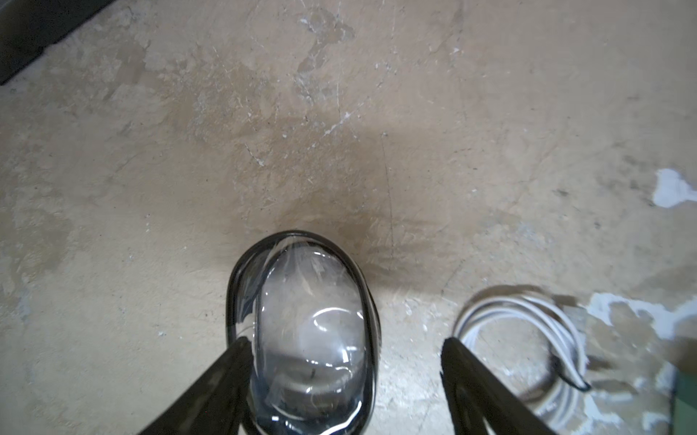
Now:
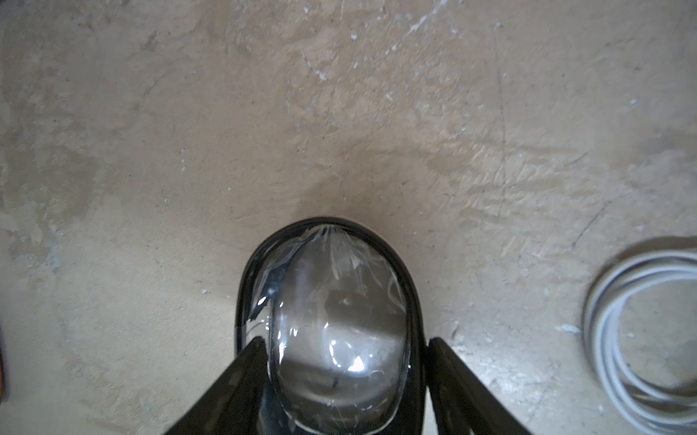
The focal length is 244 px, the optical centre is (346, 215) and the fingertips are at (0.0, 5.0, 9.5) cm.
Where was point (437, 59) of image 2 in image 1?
[344, 155]
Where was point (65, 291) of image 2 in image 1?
[32, 337]
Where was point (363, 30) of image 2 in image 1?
[291, 131]
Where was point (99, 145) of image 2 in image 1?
[75, 209]
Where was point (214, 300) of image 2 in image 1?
[168, 341]
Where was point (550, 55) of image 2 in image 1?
[420, 156]
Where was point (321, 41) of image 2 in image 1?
[260, 137]
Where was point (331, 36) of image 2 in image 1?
[268, 134]
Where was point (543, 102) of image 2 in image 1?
[416, 188]
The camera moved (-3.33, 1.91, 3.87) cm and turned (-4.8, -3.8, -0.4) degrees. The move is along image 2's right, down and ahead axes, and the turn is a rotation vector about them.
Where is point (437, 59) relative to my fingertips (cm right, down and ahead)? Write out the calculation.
Same point in image 1: (344, 155)
Lens distortion: small
Without the rotation = (344, 155) rotated by (4.8, 3.8, 0.4) degrees = (361, 133)
Parallax in x = 361 − 437 = -76 px
Pixels from centre = 361 − 346 = 15 px
Depth = (focal length × move right − pixels from centre × move ahead) / parallax = (244 × (-3.33) − 15 × 3.87) / (-76) = (-812.52 − 58.05) / (-76) = -870.57 / (-76) = 11.5 cm
Right of the camera ≈ 4.3 cm
Down from the camera ≈ -6.9 cm
Offset = (right, down, depth) − fingertips = (4.3, -6.9, 11.5) − (0.0, 5.0, 9.5) = (4.3, -11.9, 2.0) cm
Would the fingertips close on that exact spot? no
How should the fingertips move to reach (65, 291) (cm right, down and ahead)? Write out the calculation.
Same point in image 1: (32, 337)
Lens distortion: small, but non-square pixels can throw off triangulation
Estimated depth ≈ 15.4 cm
Right of the camera ≈ -17.7 cm
Down from the camera ≈ 4.6 cm
Offset = (right, down, depth) − fingertips = (-17.7, 4.6, 15.4) − (0.0, 5.0, 9.5) = (-17.7, -0.4, 5.9) cm
Would the fingertips close on that exact spot? no
